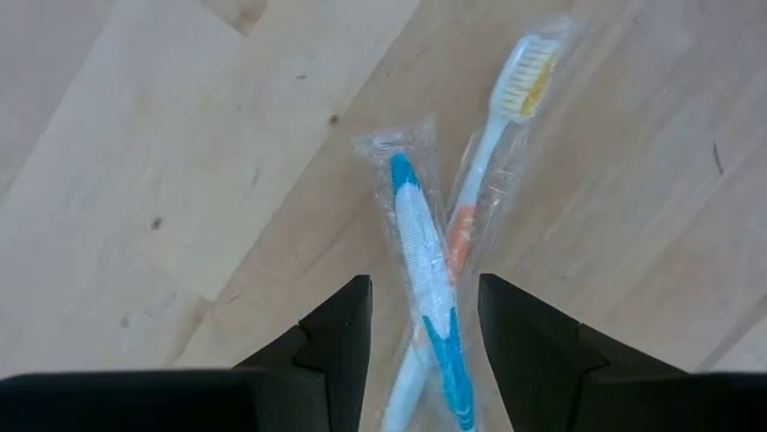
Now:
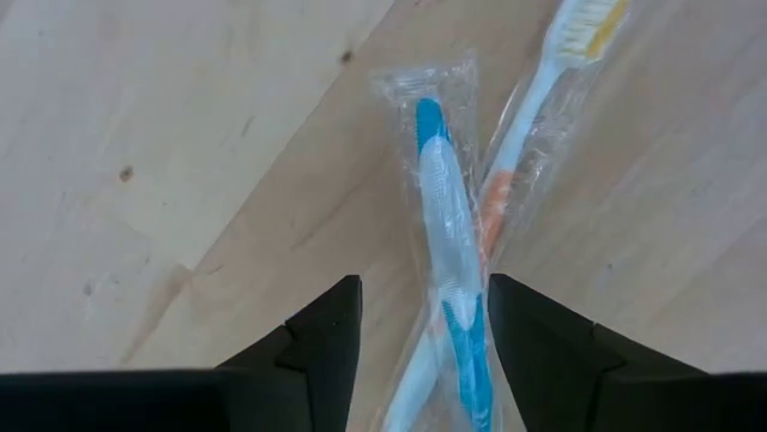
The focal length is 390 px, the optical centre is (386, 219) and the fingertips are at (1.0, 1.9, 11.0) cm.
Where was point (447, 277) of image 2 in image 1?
[425, 295]
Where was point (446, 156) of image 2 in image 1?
[416, 198]
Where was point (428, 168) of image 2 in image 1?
[402, 208]
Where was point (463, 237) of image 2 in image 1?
[433, 262]
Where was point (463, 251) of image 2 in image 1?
[435, 274]
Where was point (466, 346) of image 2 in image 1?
[444, 352]
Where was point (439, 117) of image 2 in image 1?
[408, 168]
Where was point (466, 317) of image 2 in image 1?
[443, 328]
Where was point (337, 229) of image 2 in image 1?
[332, 260]
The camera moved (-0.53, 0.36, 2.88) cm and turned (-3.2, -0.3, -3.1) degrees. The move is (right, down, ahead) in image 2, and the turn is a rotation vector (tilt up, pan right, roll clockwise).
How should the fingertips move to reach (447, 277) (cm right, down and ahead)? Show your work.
Same point in image 1: (425, 295)
Lens distortion: small
With the camera's turn undone = (425, 295) rotated by (3.2, 0.3, 3.1) degrees = (423, 275)
Parallax in x = 423 - 447 = -24 px
Pixels from centre = 423 - 386 = 37 px
Depth = (focal length × move right - pixels from centre × move ahead) / parallax = (390 × (-0.53) - 37 × 2.88) / (-24) = (-206.7 - 106.56) / (-24) = -313.26 / (-24) = 13.1 cm
Right of the camera = (x - centre x) × depth / focal length = (447 - 386) × 13.1 / 390 = 2.0 cm
Down from the camera = (y - centre y) × depth / focal length = (277 - 219) × 13.1 / 390 = 1.9 cm
Offset = (right, down, depth) - fingertips = (2.0, 1.9, 13.1) - (1.0, 1.9, 11.0) = (1.0, 0.0, 2.1) cm
Would the fingertips close on that exact spot? no
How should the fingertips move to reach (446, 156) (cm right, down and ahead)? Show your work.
Same point in image 1: (416, 198)
Lens distortion: small
With the camera's turn undone = (416, 198) rotated by (3.2, 0.3, 3.1) degrees = (420, 178)
Parallax in x = 420 - 446 = -26 px
Pixels from centre = 420 - 386 = 34 px
Depth = (focal length × move right - pixels from centre × move ahead) / parallax = (390 × (-0.53) - 34 × 2.88) / (-26) = (-206.7 - 97.92) / (-26) = -304.62 / (-26) = 11.7 cm
Right of the camera = (x - centre x) × depth / focal length = (446 - 386) × 11.7 / 390 = 1.8 cm
Down from the camera = (y - centre y) × depth / focal length = (156 - 219) × 11.7 / 390 = -1.9 cm
Offset = (right, down, depth) - fingertips = (1.8, -1.9, 11.7) - (1.0, 1.9, 11.0) = (0.8, -3.8, 0.7) cm
Would the fingertips close on that exact spot? no
